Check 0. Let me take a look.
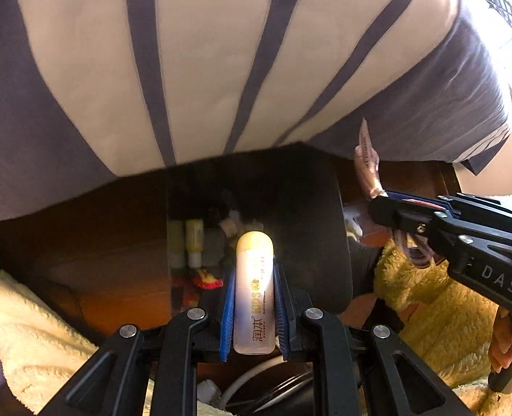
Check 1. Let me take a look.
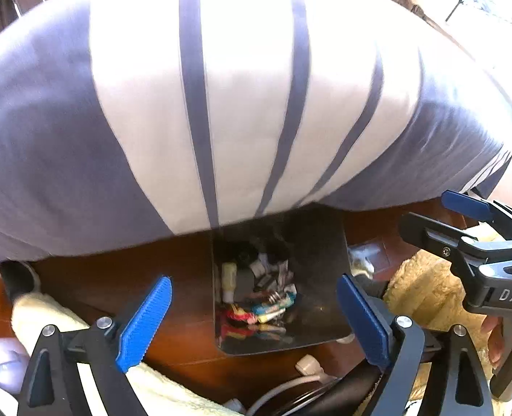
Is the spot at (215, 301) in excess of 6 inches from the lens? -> yes
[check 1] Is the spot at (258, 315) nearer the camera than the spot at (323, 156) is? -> no
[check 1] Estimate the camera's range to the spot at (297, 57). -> The spot at (297, 57) has a depth from the camera of 3.6 inches.
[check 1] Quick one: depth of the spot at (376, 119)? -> The spot at (376, 119) lies at roughly 5.1 inches from the camera.
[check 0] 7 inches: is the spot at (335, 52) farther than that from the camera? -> no
